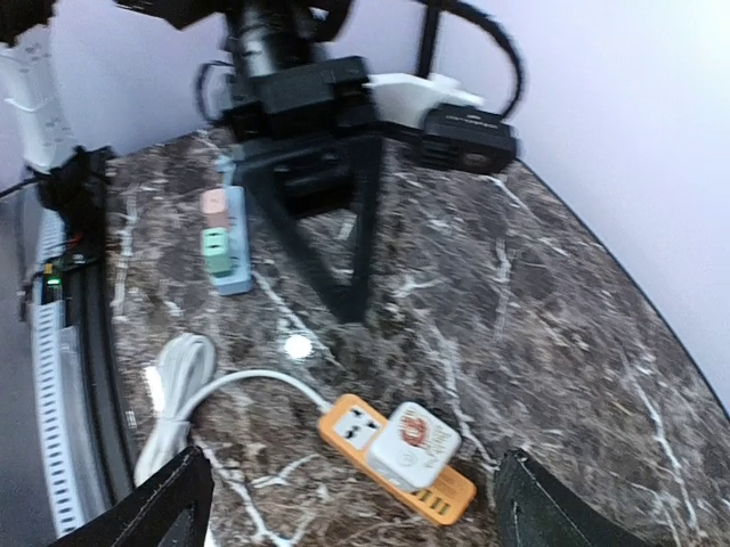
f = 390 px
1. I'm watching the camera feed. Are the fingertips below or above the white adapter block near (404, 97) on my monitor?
below
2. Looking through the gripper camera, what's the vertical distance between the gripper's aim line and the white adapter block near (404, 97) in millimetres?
89 up
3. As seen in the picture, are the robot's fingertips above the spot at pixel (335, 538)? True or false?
true
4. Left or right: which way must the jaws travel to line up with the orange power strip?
right
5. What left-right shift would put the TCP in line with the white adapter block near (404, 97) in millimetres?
24 right
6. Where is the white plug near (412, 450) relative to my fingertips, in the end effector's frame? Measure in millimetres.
44 right, then 157 down, then 132 forward
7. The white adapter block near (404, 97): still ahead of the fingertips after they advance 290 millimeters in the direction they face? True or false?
false
